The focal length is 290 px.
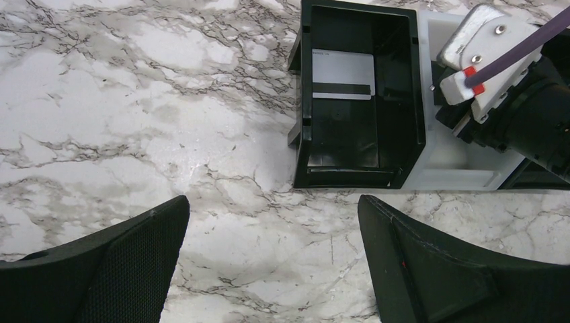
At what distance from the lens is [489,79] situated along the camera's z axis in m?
0.197

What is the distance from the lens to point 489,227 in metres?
0.362

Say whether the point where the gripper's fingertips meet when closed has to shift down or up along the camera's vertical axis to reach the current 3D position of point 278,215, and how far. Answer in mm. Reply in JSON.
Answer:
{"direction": "down", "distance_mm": 37}

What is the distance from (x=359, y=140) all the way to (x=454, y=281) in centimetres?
28.9

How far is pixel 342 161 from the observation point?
1.115ft

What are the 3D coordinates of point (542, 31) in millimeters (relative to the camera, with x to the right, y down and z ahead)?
(137, -71, 155)

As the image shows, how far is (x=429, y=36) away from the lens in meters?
0.314

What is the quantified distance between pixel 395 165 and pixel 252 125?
16.2cm

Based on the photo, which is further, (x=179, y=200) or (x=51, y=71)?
(x=51, y=71)

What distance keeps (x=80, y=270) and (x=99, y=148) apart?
10.84 inches

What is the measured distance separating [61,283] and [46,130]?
30.8 cm

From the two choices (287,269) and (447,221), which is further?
(447,221)

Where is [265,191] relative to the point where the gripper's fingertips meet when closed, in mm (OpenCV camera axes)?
(-18, 10, 173)

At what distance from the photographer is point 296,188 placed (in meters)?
0.328

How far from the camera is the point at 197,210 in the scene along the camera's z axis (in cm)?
30.8

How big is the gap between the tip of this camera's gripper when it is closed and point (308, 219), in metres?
0.184

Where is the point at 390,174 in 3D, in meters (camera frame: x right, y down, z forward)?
(0.106, 0.010, 0.302)

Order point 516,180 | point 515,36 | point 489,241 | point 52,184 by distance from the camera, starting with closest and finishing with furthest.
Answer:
1. point 515,36
2. point 52,184
3. point 516,180
4. point 489,241

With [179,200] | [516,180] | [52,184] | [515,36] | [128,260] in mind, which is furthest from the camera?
[516,180]

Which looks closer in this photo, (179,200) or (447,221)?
(179,200)

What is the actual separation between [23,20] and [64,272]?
0.375 m

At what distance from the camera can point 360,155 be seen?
1.130ft

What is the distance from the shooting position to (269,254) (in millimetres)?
314

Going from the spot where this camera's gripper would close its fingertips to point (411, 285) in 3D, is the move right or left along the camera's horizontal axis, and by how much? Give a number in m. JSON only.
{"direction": "right", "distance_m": 0.045}

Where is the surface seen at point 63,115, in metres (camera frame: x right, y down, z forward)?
(-0.232, -0.051, 0.298)

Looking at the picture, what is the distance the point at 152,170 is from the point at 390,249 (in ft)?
0.883

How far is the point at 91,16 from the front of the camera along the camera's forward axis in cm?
31.6
